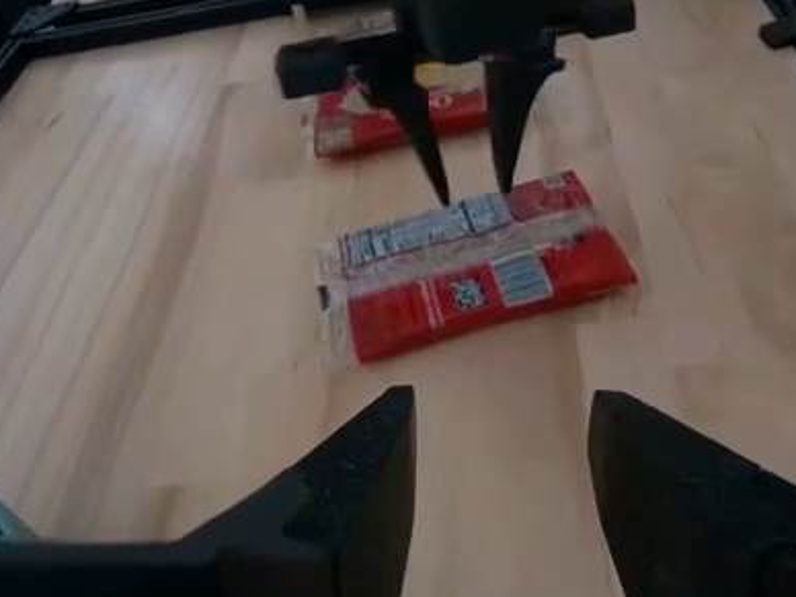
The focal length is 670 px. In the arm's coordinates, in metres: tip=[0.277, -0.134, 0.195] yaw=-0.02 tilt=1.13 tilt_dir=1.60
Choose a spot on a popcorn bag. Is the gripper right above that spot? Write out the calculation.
Popcorn bag: at (501, 257)
Going straight down, the gripper lands: below the picture
Gap right in the picture ≈ 0.000 m
Gap up in the picture ≈ 0.233 m
Picture right, in the arm's axes = (cos(yaw), sin(yaw)) = (cos(-0.02), sin(-0.02)) = (1.000, -0.020)
Picture up, in the arm's axes = (-sin(yaw), cos(yaw)) = (0.020, 1.000)
Move = gap right × picture right + gap up × picture up = 0.000 × (1.000, -0.020) + 0.233 × (0.020, 1.000) = (0.005, 0.233) m
New position = tip + move = (0.277, -0.134) + (0.005, 0.233) = (0.282, 0.099) m
Distance to move = √(0.005² + 0.233²) = 0.233 m
Lined up (within 0.02 m)? 0.233 ≥ 0.02, so no
